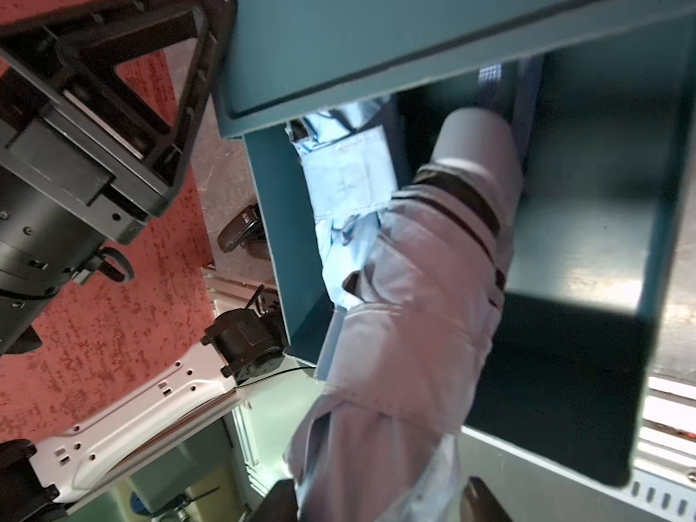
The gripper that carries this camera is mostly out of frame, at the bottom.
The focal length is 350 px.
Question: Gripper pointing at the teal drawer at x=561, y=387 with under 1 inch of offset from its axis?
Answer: no

